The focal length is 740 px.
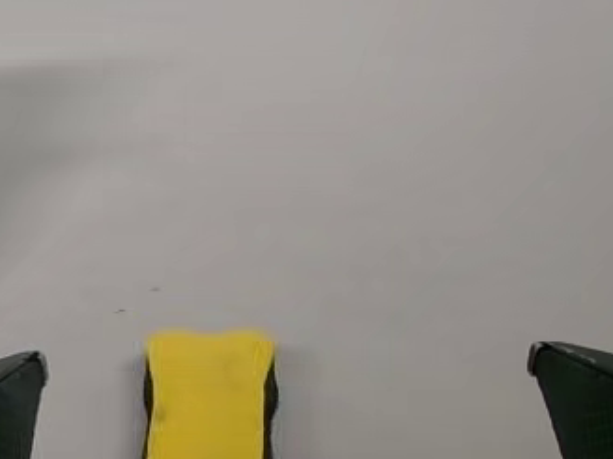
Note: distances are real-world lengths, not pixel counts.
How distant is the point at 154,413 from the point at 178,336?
0.028 meters

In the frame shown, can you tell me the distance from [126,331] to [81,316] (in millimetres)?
16

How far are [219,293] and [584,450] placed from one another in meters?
0.166

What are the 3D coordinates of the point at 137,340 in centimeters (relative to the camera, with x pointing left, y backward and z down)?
(5.3, -22.7, 3.5)

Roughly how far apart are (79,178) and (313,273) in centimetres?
10.6

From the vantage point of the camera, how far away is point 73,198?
0.923 feet

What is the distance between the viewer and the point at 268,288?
25.1 centimetres

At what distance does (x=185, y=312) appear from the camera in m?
0.239

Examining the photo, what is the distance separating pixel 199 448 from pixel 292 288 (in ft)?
0.286

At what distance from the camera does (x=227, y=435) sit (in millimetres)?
178

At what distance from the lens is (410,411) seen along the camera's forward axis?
21.0cm

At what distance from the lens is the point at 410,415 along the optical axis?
20.8cm

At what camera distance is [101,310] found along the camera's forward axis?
0.236 metres

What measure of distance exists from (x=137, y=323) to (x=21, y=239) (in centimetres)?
6.1

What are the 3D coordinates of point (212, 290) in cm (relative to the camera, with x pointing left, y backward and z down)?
(3.2, -24.8, 2.1)

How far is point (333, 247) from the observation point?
10.68 inches

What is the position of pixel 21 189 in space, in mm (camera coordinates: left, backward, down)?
(112, -282, -16)

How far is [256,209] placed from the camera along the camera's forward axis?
0.287m
